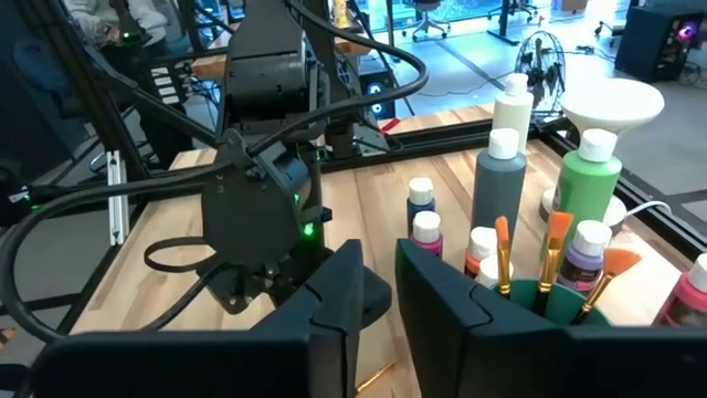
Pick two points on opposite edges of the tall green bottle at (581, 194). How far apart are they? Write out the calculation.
Real span ≈ 13.3 cm
Opposite edges: (563, 251), (603, 130)
Span in the image = √((603 - 563)² + (251 - 130)²) = 127 px
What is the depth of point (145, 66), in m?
1.53
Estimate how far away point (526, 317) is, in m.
0.06
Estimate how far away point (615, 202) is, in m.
0.46
